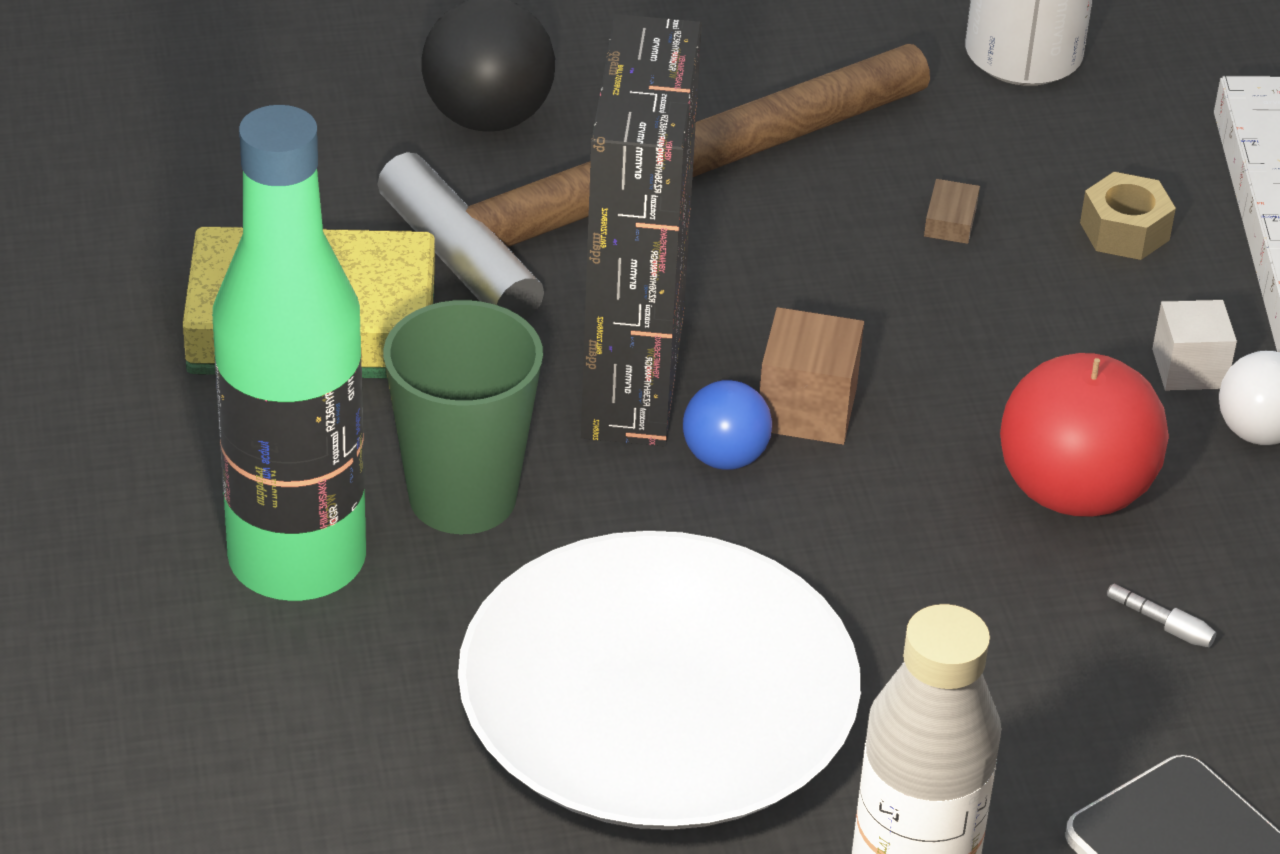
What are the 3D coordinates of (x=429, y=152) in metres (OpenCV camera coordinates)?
(-0.105, -0.137, 1.658)

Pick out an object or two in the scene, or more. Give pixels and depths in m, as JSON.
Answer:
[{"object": "bottle", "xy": [931, 743], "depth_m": 1.216}]

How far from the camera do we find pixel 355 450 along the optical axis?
1390mm

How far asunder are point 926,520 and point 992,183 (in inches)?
9.74

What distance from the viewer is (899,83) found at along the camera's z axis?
5.531 ft

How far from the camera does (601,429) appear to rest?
150.1cm

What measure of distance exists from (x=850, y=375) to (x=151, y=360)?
323mm

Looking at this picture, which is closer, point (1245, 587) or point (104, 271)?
point (1245, 587)

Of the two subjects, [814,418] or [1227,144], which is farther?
[1227,144]

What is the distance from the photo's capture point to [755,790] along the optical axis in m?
1.340

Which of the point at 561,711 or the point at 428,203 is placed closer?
the point at 561,711

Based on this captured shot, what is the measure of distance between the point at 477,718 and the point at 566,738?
5.1 centimetres

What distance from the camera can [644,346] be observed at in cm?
146.5

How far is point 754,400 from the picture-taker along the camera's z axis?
147.6 centimetres

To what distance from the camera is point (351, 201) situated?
162.7 cm

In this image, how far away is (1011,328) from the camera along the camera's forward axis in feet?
5.168

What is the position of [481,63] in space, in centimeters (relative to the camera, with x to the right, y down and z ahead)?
(-7.7, -17.8, 162.4)

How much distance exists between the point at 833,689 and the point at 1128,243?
0.353m
